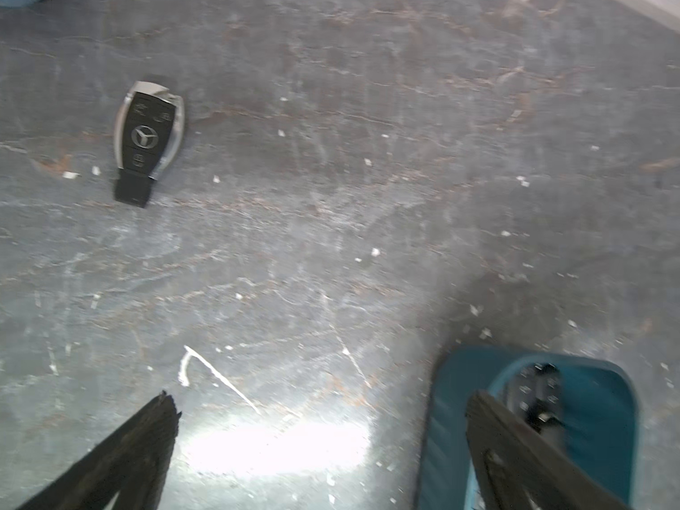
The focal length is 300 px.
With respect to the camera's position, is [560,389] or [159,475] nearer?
[159,475]

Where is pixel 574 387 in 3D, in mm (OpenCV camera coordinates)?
(213, 113, 295)

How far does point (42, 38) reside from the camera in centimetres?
17.1

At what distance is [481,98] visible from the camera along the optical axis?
0.933ft

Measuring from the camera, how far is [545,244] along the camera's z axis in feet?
1.029

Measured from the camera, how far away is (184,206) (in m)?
0.200

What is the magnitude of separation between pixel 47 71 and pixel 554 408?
460mm

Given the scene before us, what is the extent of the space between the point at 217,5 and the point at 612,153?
0.415 meters

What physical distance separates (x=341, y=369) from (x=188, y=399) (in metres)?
0.112

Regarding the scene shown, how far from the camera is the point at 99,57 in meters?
0.181

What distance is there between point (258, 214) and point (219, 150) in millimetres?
50

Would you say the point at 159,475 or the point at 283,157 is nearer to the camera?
the point at 159,475

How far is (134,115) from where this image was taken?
0.177 m

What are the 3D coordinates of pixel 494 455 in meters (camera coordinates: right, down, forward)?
(0.042, 0.051, 0.087)

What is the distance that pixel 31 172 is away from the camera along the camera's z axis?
0.561ft

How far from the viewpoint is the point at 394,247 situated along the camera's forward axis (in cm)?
25.6

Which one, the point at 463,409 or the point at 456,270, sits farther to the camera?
the point at 456,270

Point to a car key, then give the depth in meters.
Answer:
(148, 140), 0.180 meters
